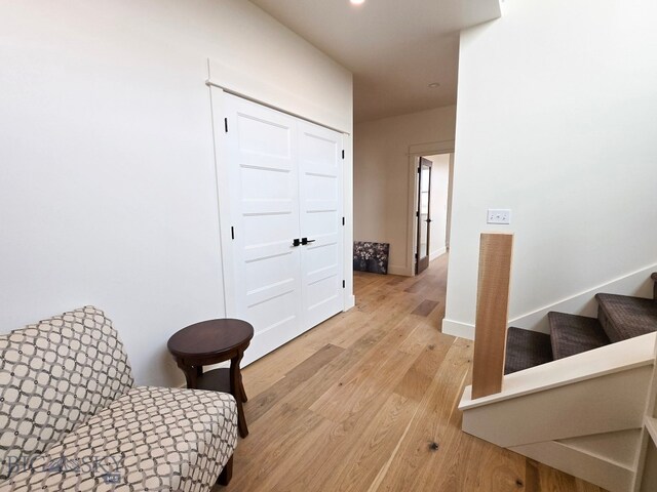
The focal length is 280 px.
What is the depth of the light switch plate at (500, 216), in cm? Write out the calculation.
Edges: (486, 216), (510, 217)
True size ≈ 20.5 cm
Size in pixels = √((510 − 486)² + (217 − 216)²) = 24 px
Distance = focal length × true size / size in pixels = 280 × 20.5 / 24 = 239.2 cm
